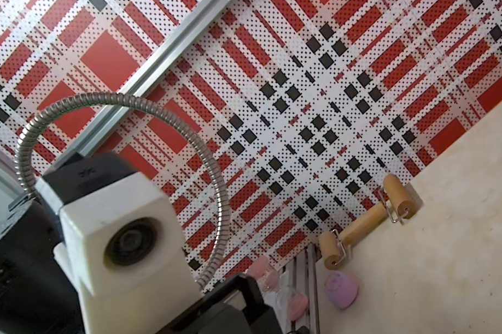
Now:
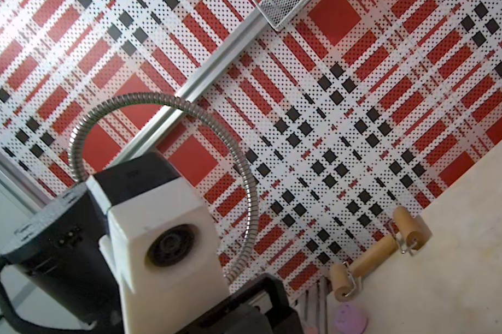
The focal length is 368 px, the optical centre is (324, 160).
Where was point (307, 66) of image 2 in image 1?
[294, 26]
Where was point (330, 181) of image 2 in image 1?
[318, 148]
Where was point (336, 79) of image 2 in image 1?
[326, 41]
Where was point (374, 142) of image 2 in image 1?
[364, 108]
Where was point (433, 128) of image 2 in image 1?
[425, 94]
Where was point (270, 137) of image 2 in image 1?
[256, 102]
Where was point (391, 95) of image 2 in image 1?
[382, 58]
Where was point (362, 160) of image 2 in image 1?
[352, 126]
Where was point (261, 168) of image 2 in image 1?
[246, 134]
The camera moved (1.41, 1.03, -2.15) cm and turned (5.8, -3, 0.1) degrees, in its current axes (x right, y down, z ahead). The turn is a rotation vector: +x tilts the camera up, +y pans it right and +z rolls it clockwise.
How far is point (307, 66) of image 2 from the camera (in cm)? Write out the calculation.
Match in image 1: (294, 26)
Lens distortion: small, but non-square pixels can throw off triangulation
Depth by eye ≈ 66.7 cm
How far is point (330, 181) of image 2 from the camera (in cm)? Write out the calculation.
Match in image 1: (318, 148)
Lens distortion: small
Without the rotation = (318, 148) rotated by (-5.8, 3, -0.1) degrees = (337, 185)
Parallax in x = 337 − 330 = 7 px, too small to triangulate
Depth by eye ≈ 70.9 cm
